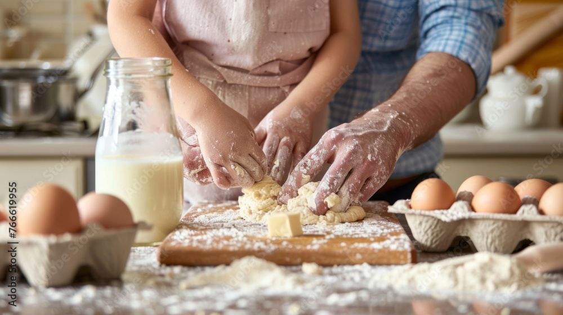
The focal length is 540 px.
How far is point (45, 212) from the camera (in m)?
0.578
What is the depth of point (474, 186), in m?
0.790
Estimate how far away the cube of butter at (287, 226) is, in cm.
76.2
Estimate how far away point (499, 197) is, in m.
0.712
